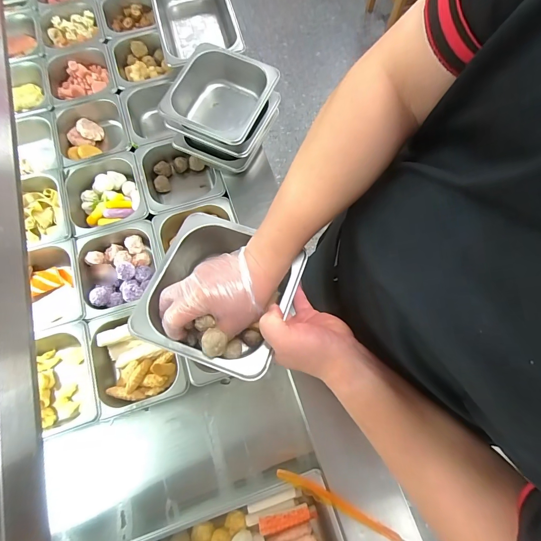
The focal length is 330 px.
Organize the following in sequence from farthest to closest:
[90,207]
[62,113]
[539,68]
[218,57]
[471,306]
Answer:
[62,113] > [90,207] > [218,57] > [471,306] > [539,68]

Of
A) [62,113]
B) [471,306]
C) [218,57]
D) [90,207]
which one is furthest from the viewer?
[62,113]

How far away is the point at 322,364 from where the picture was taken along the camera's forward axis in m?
0.323

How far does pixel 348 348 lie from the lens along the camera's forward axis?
331 mm

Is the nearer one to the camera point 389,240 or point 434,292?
point 434,292

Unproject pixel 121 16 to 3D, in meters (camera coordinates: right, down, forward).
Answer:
(-0.436, -0.747, 0.967)

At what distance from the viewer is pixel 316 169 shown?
31.5 centimetres

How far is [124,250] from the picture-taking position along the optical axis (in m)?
0.678

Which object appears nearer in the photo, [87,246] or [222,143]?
[222,143]

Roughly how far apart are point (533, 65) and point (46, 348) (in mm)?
777

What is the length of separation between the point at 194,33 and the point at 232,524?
108.7 cm

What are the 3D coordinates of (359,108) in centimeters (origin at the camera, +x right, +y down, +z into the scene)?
(7.8, -14.2, 28.9)

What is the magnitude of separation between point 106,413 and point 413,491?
480 mm

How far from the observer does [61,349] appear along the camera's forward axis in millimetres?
639

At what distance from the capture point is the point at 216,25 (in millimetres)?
855

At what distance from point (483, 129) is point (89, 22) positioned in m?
1.169

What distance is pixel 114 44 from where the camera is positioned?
2.847 ft

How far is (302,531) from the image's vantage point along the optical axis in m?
0.528

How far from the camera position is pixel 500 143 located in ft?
0.705

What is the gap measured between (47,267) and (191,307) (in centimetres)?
53.9

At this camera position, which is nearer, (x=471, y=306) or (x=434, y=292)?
(x=471, y=306)

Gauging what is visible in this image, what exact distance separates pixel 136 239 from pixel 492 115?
61.8 centimetres

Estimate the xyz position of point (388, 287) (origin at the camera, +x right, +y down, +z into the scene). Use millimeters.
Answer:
(105, 15, 295)
